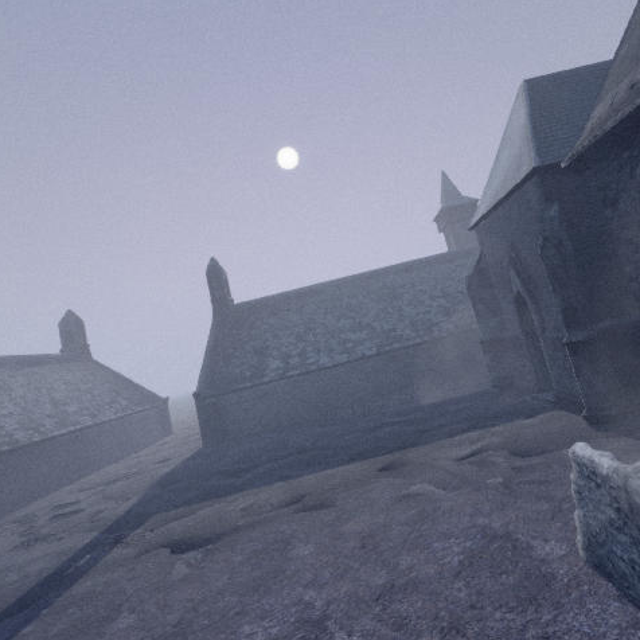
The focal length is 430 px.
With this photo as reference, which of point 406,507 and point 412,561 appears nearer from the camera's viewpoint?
point 412,561

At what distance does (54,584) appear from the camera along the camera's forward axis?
11.3 meters

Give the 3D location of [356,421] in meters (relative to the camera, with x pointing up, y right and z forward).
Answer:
(-5.02, 1.95, 22.04)

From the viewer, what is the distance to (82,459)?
95.1 ft

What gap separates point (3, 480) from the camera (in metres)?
23.0

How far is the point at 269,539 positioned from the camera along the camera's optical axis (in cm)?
1017

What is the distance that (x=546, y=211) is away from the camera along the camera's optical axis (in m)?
12.6

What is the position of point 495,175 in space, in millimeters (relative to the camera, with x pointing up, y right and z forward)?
(6097, 7404, 17150)

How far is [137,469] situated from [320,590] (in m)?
20.9

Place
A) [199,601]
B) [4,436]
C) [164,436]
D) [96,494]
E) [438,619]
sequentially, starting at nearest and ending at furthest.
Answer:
[438,619] → [199,601] → [96,494] → [4,436] → [164,436]

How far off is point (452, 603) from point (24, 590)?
1058 cm

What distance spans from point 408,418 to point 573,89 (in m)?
14.9

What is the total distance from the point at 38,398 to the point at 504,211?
99.4 ft

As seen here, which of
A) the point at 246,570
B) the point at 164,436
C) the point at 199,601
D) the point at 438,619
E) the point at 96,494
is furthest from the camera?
the point at 164,436

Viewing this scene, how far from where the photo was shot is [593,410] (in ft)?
37.6

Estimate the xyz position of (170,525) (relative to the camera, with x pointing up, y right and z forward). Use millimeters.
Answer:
(-5890, -4287, 13391)

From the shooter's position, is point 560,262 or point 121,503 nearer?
point 560,262

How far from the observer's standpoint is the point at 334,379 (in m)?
27.4

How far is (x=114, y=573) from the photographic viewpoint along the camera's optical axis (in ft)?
35.5

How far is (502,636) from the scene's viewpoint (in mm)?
5254

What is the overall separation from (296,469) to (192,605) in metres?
7.64

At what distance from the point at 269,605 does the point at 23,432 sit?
2378cm

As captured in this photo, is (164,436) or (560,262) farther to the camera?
(164,436)
